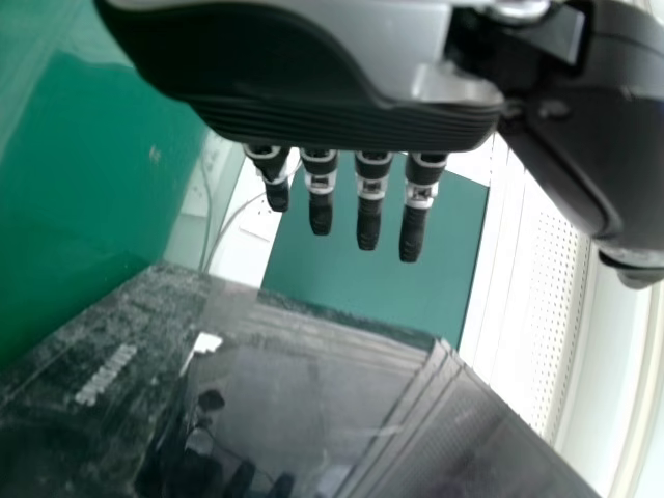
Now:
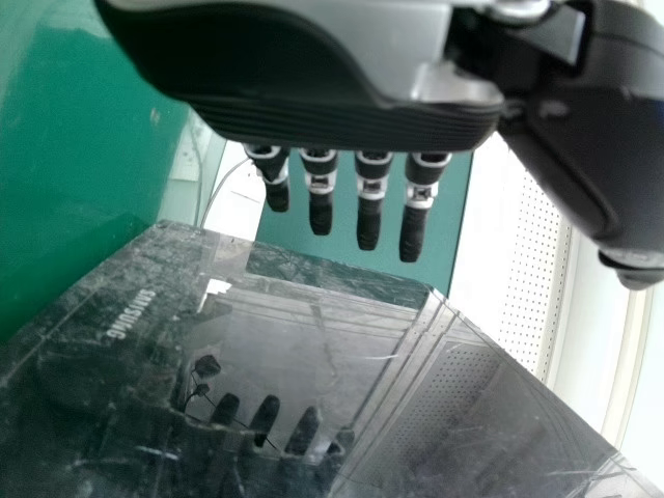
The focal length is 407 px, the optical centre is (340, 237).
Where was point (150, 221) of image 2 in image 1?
[152, 260]
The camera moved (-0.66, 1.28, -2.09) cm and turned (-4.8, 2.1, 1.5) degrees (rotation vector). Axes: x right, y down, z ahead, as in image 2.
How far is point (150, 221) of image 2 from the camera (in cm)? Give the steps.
Same point in image 1: (152, 260)
Lens distortion: too large to triangulate
Estimated depth ≈ 35.7 cm
